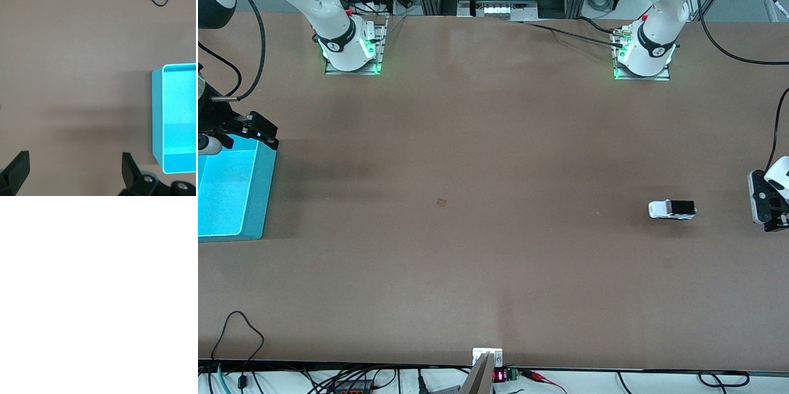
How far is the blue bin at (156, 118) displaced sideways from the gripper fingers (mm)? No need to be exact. right: 235
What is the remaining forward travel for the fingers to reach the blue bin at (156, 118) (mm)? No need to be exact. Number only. 332
